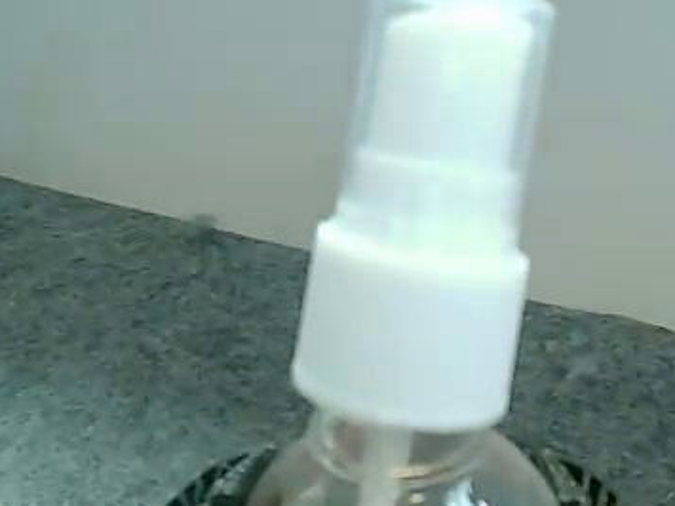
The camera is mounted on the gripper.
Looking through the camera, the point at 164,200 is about 36 cm away.
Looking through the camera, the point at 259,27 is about 30 cm away.
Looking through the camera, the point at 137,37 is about 32 cm away.
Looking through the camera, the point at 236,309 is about 31 cm away.
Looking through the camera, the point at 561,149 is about 28 cm away.
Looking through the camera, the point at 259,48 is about 30 cm away.
